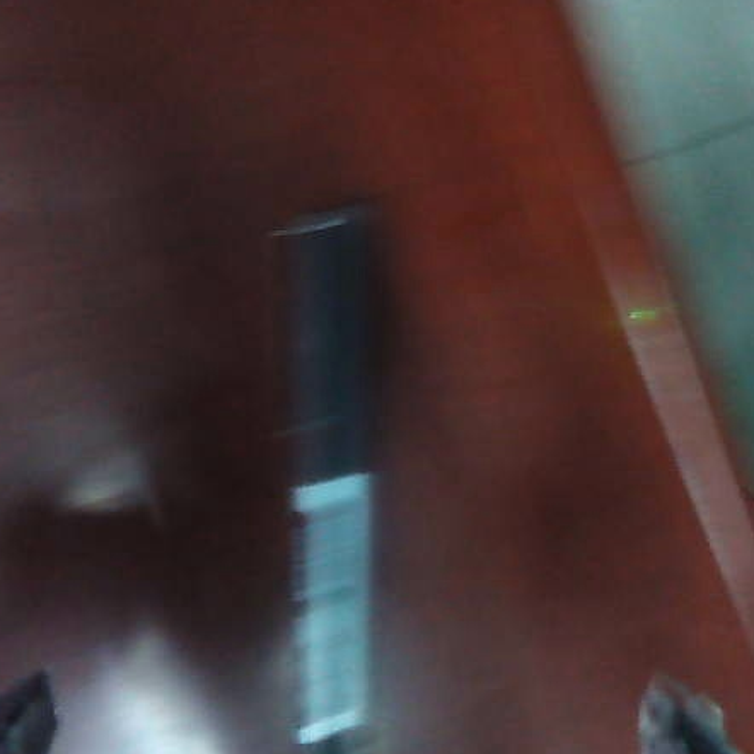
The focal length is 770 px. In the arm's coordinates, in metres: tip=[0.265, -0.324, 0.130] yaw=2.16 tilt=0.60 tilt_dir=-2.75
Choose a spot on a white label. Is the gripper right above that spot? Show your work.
White label: pixel (328, 558)
Where the gripper would land: (333, 598)
Offset right in the picture ≈ -0.002 m
Offset up in the picture ≈ 0.008 m
Picture right, in the arm's axes = (cos(yaw), sin(yaw)) = (cos(2.16), sin(2.16)) = (-0.556, 0.831)
Picture up, in the arm's axes = (-sin(yaw), cos(yaw)) = (-0.831, -0.556)
Move = offset right * picture right + offset up * picture up = -0.002 * (-0.556, 0.831) + 0.008 * (-0.831, -0.556) = (-0.006, -0.006) m
Goal = tip + move = (0.265, -0.324) + (-0.006, -0.006) = (0.259, -0.330) m
Length of the move = sqrt((-0.006)^2 + (-0.006)^2) = 0.008 m
Lined up (within 0.02 m)? 0.008 < 0.02, so yes
